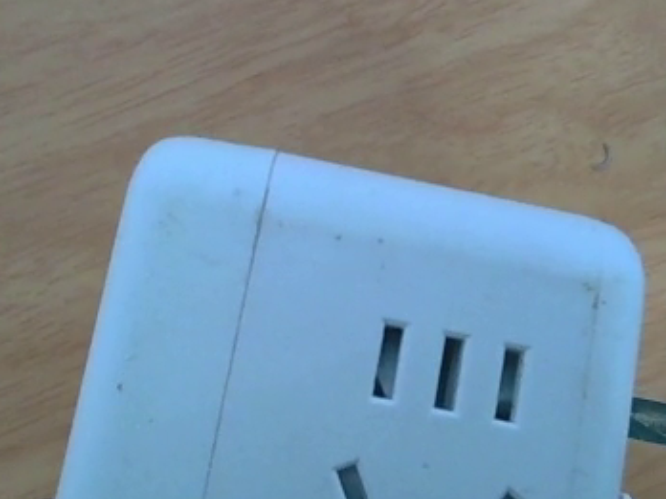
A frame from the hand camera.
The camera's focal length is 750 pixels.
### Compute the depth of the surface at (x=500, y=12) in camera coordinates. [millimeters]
149 mm.

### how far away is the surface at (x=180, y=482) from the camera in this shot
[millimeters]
72 mm.

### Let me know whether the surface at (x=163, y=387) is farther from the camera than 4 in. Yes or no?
No.

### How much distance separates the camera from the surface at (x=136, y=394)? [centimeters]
7.3 cm.

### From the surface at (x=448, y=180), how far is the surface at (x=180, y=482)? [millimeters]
86 mm.

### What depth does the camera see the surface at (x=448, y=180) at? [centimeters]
14.2 cm.

